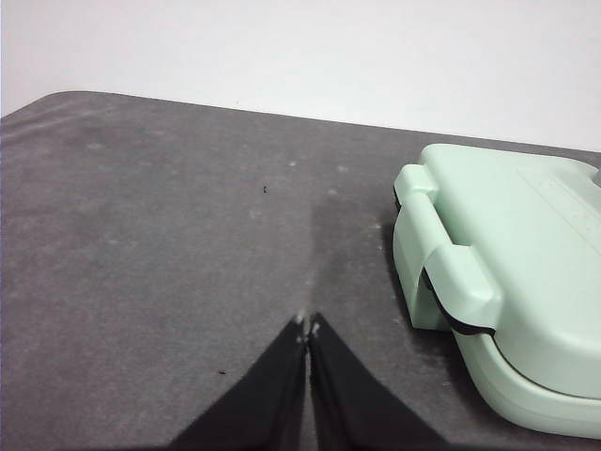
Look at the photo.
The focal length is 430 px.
Query: How far away does the surface at (468,52) sit from the point where this was shot (millimetres)? Number only.
Result: 655
Query: How far away does the surface at (538,313) sit from the point where this was shot (millimetres)? Number only.
Result: 205
Query: How far away does the surface at (159,89) sit from the point where this was shot (millimetres)? Number only.
Result: 676
